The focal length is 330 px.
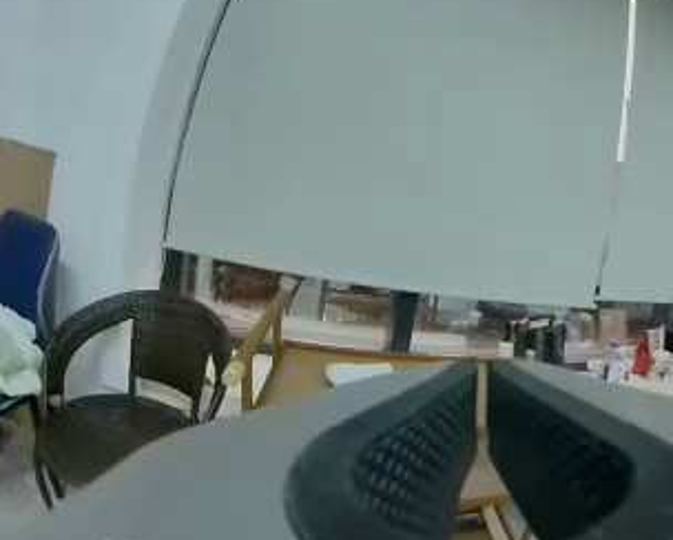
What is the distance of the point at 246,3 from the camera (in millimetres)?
1087

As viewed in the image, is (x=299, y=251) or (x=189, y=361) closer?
(x=189, y=361)

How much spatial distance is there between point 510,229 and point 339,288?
0.799m

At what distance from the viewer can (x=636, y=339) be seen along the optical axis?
1520 mm

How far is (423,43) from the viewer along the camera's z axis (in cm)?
105.1

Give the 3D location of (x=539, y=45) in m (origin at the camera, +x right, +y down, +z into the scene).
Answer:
(0.770, -0.928, 0.993)

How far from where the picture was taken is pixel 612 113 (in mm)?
1016

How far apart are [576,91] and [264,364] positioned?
5.600ft

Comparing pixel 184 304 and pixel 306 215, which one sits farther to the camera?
pixel 306 215

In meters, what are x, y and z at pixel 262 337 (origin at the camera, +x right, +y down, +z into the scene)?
(-0.141, 0.127, 0.683)

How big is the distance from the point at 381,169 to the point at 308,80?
41.7 centimetres

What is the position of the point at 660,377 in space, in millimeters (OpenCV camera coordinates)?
(1446, 626, 1103)

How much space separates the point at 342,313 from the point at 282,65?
3.469 ft

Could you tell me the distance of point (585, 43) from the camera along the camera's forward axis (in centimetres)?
95.8

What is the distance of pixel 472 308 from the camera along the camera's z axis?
5.152 ft

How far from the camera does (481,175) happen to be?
1.134 meters

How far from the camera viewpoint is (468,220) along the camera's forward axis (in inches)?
46.23

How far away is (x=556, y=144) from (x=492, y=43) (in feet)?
1.668

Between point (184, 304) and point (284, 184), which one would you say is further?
point (284, 184)

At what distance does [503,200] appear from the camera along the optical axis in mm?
1146

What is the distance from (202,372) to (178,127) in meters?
0.805
